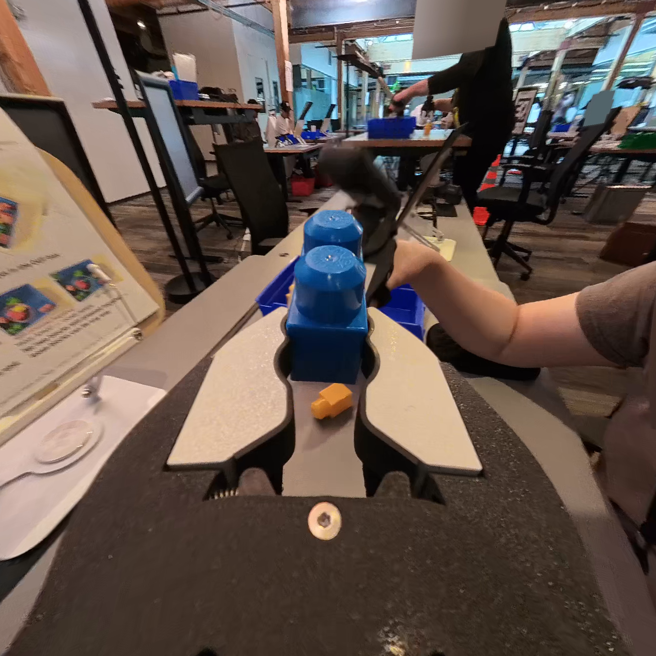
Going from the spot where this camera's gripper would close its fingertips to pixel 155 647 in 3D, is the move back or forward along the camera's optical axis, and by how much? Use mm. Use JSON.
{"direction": "back", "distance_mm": 108}

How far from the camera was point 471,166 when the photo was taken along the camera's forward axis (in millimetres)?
1826

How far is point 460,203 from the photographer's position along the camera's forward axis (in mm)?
1512

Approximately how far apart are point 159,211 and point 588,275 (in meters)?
3.28

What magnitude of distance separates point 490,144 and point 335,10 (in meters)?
5.20

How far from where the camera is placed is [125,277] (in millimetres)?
353

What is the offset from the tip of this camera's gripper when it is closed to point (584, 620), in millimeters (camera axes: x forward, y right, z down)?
(-102, 40, 53)

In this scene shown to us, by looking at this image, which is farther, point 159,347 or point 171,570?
point 159,347

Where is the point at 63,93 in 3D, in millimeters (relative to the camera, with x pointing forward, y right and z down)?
(3566, -3429, -3044)

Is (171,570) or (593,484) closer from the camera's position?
(171,570)

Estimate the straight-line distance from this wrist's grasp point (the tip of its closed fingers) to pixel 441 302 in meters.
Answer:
0.31

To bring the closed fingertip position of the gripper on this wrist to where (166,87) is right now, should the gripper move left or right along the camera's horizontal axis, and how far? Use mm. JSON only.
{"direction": "left", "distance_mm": 483}

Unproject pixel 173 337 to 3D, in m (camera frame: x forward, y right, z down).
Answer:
(0.561, -0.315, 0.019)

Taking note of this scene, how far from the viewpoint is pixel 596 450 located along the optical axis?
1.486 ft

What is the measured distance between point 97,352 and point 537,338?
1.904ft

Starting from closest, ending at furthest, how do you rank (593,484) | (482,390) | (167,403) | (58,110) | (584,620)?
(584,620) → (167,403) → (593,484) → (482,390) → (58,110)

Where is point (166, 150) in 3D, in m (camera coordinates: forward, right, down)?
(0.747, -0.438, -0.482)

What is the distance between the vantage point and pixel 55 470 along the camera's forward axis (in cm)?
34.3

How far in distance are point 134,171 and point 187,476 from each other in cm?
622.3

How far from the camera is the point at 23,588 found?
10.26 inches

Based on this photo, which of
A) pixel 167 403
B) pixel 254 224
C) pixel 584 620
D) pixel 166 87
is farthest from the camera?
pixel 254 224

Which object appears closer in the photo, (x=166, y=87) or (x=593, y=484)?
(x=593, y=484)

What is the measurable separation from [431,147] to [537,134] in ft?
1.84

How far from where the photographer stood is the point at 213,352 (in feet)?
1.73

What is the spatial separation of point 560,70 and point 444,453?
7.76m

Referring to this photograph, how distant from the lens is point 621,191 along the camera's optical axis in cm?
307.4

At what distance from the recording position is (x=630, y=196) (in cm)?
308.3
